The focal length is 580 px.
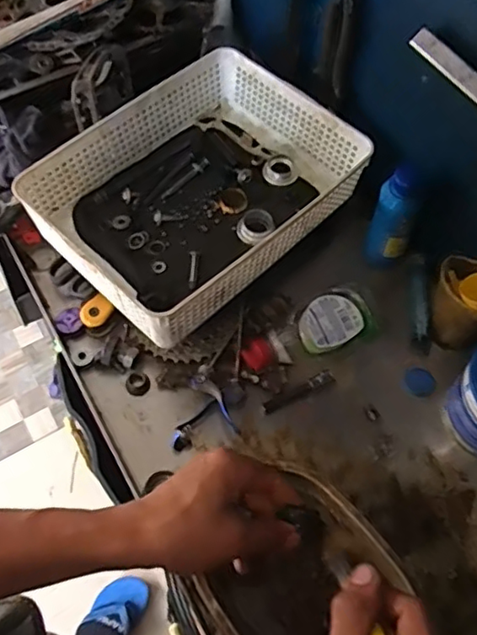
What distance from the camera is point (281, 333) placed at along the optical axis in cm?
65.2

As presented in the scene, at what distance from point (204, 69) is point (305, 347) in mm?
366

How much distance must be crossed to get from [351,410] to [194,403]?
16.8cm

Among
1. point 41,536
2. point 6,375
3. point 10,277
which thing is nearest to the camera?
point 41,536

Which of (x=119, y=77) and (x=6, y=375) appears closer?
(x=119, y=77)

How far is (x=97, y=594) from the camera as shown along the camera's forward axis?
4.166 feet

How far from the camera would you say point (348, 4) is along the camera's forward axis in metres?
0.59

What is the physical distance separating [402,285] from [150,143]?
361mm

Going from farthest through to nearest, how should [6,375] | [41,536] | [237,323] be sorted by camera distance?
[6,375]
[237,323]
[41,536]

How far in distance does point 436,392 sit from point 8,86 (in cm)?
62.7

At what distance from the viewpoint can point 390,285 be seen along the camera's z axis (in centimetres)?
71.9

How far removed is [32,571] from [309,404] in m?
0.33

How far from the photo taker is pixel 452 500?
0.59m

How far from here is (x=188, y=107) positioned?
0.73 metres

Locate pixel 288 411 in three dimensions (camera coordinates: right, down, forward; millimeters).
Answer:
(54, 100, 631)

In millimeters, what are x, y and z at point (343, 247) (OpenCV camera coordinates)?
(131, -89, 729)

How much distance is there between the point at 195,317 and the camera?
0.59 meters

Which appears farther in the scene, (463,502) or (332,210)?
(332,210)

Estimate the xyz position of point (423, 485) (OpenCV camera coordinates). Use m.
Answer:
(0.186, 0.168, 0.597)

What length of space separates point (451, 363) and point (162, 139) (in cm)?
44.2

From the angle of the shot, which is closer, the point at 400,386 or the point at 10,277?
the point at 400,386

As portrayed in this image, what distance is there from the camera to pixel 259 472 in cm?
43.9

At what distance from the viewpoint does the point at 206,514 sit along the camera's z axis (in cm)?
40.7
